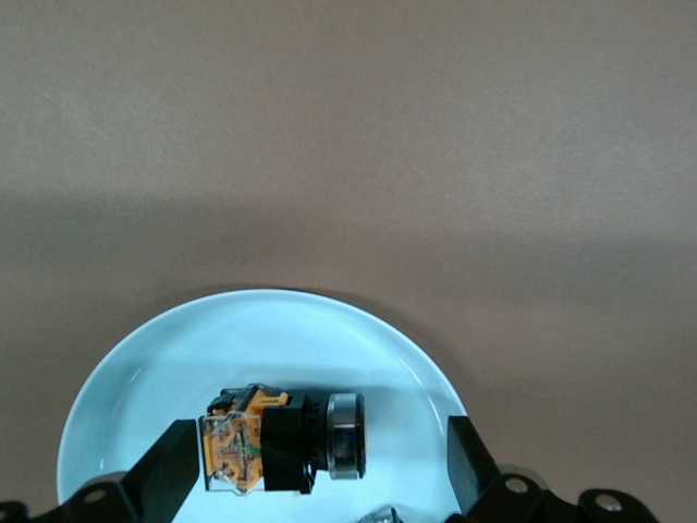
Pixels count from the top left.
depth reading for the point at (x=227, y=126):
18.2 centimetres.
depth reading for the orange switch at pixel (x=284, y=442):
16.9 centimetres.
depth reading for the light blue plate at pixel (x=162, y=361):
19.4 centimetres.
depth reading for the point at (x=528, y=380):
20.3 centimetres.
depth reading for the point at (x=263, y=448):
16.9 centimetres.
